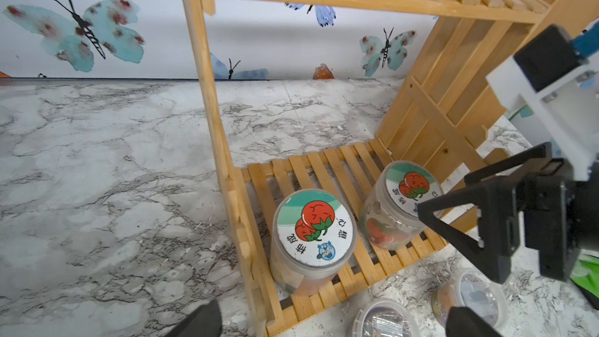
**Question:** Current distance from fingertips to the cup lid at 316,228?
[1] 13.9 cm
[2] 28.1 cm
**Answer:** 1

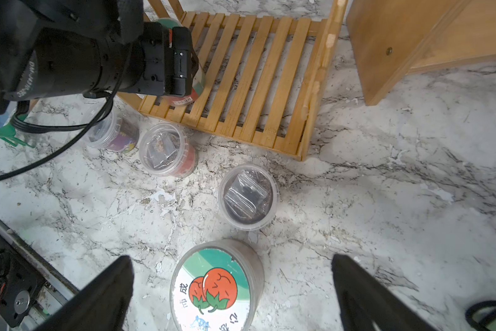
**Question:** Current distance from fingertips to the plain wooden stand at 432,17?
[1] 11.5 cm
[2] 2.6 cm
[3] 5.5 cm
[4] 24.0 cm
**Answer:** 4

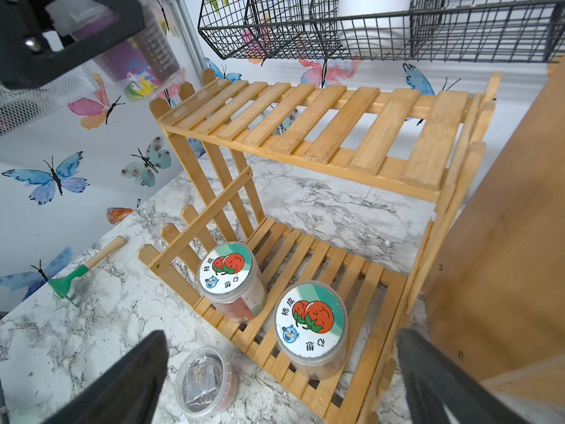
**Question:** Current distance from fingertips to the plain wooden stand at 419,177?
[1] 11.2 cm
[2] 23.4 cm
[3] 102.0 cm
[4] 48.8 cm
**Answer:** 1

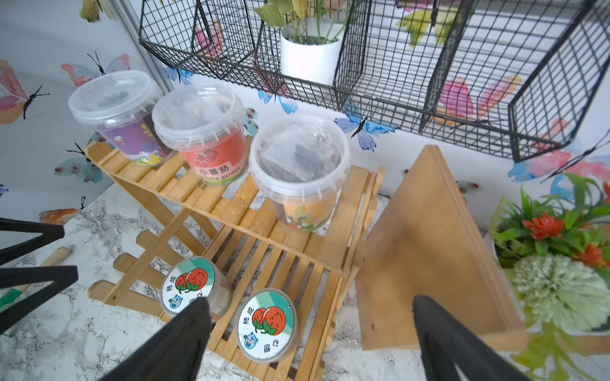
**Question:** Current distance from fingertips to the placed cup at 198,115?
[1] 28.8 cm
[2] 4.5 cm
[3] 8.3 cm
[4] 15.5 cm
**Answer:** 4

